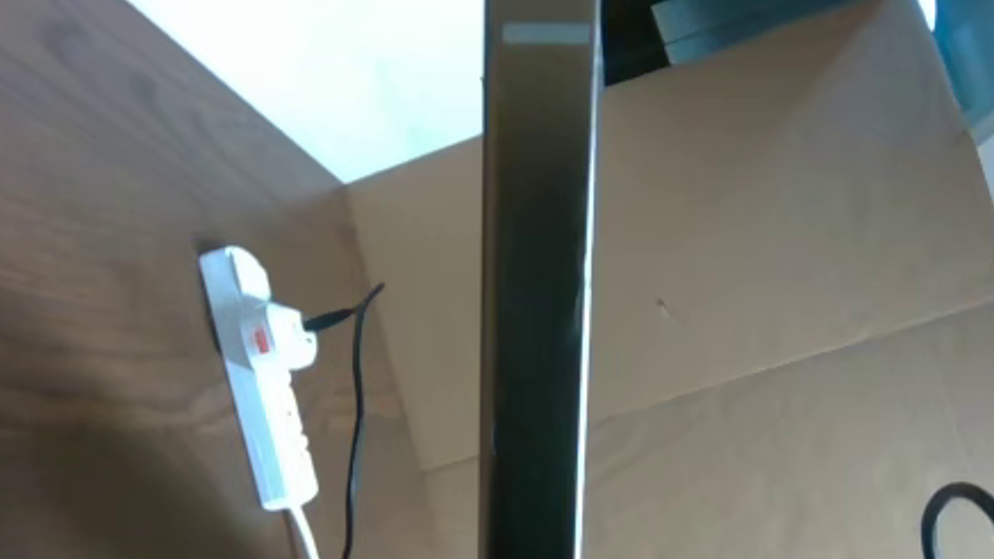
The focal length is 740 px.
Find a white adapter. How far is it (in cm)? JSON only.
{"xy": [267, 344], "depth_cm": 54.3}
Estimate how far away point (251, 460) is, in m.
0.556
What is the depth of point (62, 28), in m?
0.478
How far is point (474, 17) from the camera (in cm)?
73.5
